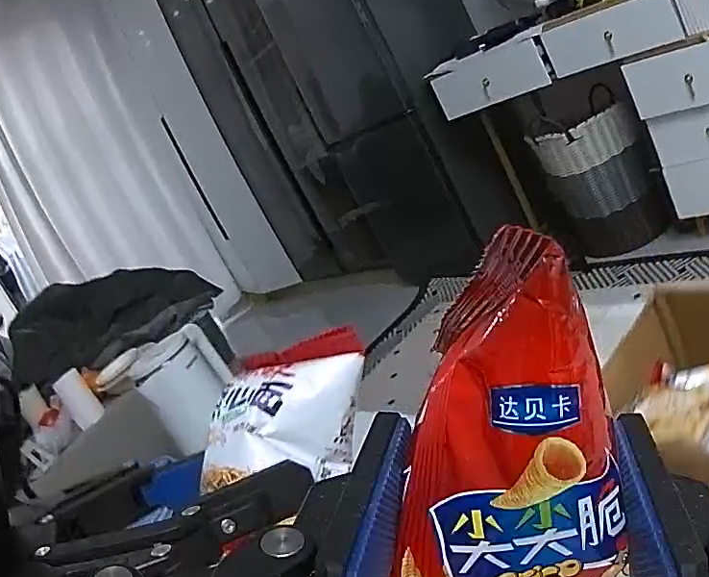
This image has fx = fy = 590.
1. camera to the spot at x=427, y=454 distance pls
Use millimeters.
It's 105 millimeters away.
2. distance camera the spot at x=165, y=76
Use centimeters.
Its depth is about 347.5 centimeters.
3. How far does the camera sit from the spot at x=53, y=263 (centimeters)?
It's about 353.8 centimeters away.
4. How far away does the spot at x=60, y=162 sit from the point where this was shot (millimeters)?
I'd say 3530 millimeters.
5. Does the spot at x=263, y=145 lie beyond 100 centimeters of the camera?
Yes
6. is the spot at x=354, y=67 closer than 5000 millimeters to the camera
Yes
